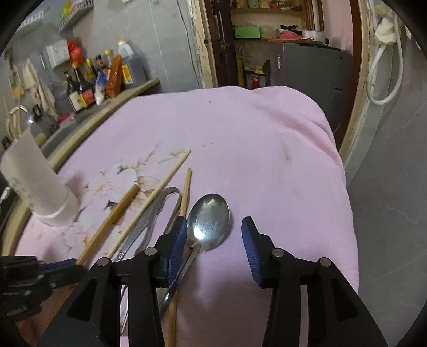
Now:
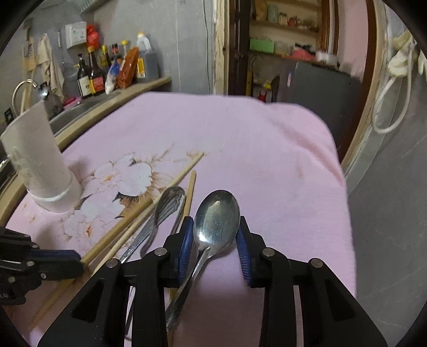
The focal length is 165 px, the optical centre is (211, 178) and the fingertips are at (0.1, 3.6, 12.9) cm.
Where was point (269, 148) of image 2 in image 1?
[254, 134]
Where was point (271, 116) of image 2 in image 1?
[255, 101]
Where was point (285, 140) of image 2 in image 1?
[271, 124]
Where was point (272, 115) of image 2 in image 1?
[256, 100]
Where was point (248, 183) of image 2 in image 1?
[235, 173]
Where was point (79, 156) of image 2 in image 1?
[74, 172]
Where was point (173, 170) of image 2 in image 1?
[158, 171]
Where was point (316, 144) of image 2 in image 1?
[305, 123]
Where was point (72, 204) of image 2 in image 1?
[71, 217]
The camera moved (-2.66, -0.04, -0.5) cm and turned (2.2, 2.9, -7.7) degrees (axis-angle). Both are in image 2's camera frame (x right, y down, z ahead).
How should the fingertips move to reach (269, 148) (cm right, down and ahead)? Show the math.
In image 1: (254, 134)
Lens distortion: small
Without the rotation = (254, 134) rotated by (-2.2, -2.9, 7.7) degrees = (250, 147)
Parallax in x = 250 − 269 = -19 px
Pixels from centre = 250 − 211 = 39 px
Depth = (focal length × move right − pixels from centre × move ahead) / parallax = (165 × (-2.66) − 39 × (-0.5)) / (-19) = (-438.9 − (-19.5)) / (-19) = -419.4 / (-19) = 22.1 cm
Right of the camera ≈ 8.1 cm
Down from the camera ≈ -4.3 cm
From the fingertips = (right, down, depth) − fingertips = (8.1, -4.3, 22.1) − (0.1, 3.6, 12.9) = (8.0, -7.9, 9.2) cm
If I closed now, would that point be between the fingertips? no
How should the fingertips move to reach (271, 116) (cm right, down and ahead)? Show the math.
In image 1: (255, 101)
Lens distortion: significant, but it mostly cancels in the depth
Without the rotation = (255, 101) rotated by (-2.2, -2.9, 7.7) degrees = (255, 115)
Parallax in x = 255 − 271 = -16 px
Pixels from centre = 255 − 211 = 44 px
Depth = (focal length × move right − pixels from centre × move ahead) / parallax = (165 × (-2.66) − 44 × (-0.5)) / (-16) = (-438.9 − (-22)) / (-16) = -416.9 / (-16) = 26.1 cm
Right of the camera ≈ 10.4 cm
Down from the camera ≈ -10.8 cm
From the fingertips = (right, down, depth) − fingertips = (10.4, -10.8, 26.1) − (0.1, 3.6, 12.9) = (10.3, -14.4, 13.2) cm
If I closed now, would that point be between the fingertips? no
